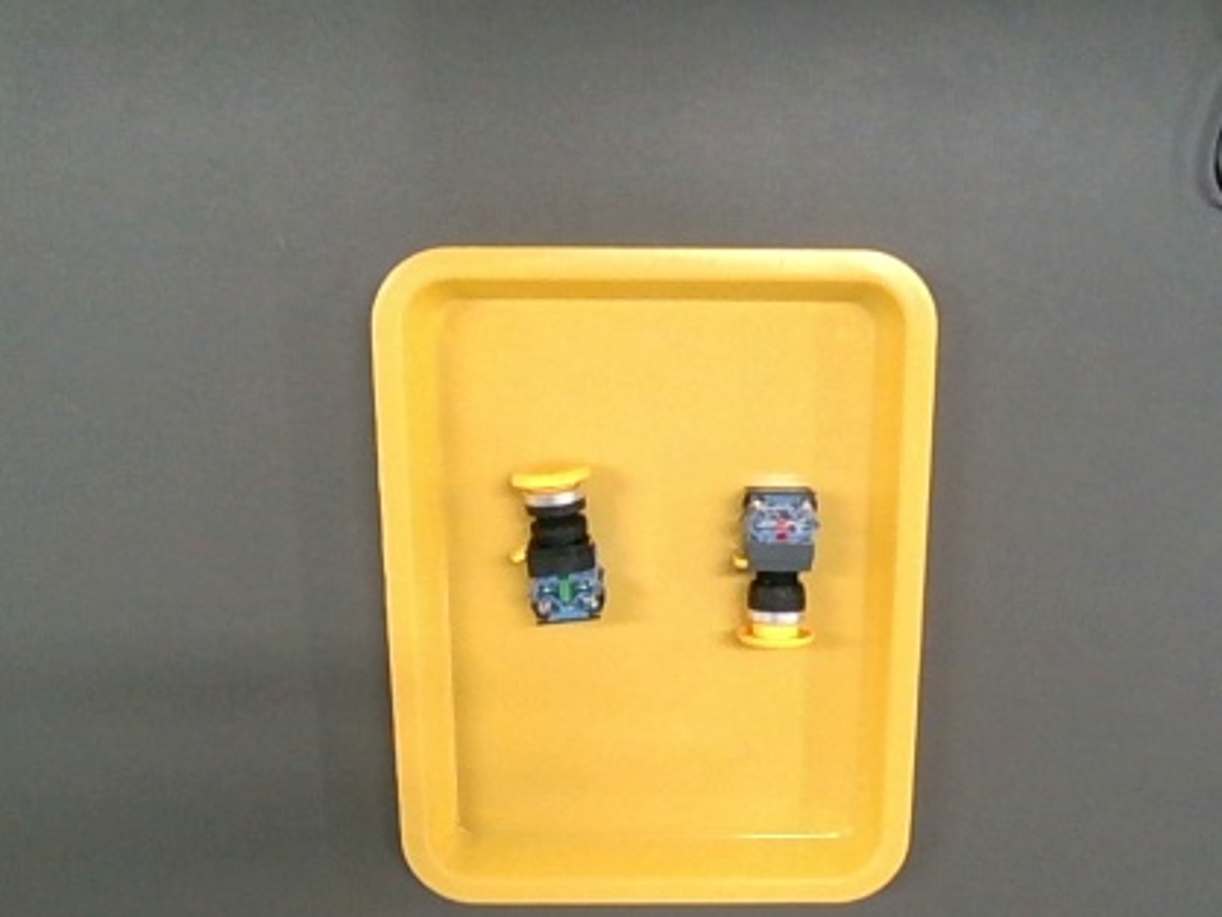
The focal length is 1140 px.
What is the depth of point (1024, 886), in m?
0.63
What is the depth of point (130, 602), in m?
0.59
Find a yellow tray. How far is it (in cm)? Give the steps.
Pixel: (622, 757)
Opposite edges: (654, 250), (654, 900)
Size in the image = 900 - 250 = 650 px
True size: about 33.0 cm
Distance = focal length * true size / size in the image = 1140 * 33.0 / 650 = 57.9 cm
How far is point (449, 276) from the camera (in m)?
0.52
